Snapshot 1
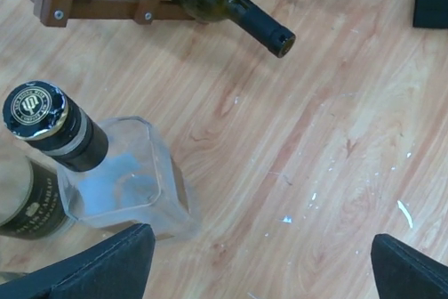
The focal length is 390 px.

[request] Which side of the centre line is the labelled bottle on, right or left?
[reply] left
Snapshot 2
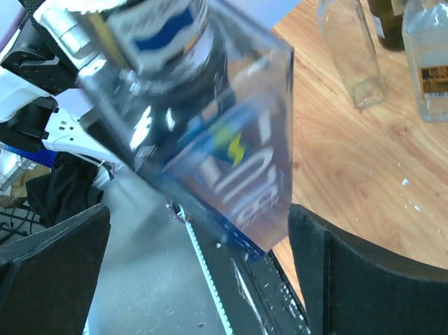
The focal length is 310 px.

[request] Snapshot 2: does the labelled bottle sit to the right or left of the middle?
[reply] right
